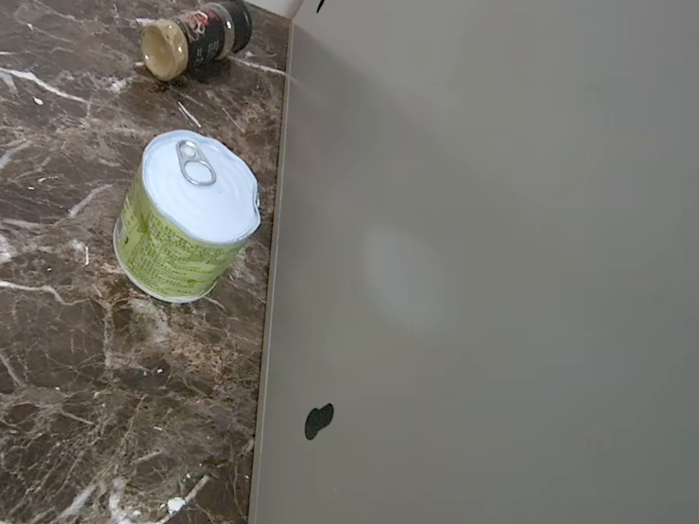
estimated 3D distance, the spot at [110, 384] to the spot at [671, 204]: 24 cm
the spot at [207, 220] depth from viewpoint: 27 cm
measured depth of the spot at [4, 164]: 28 cm
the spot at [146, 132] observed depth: 37 cm
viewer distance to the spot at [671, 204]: 15 cm
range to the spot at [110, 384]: 25 cm
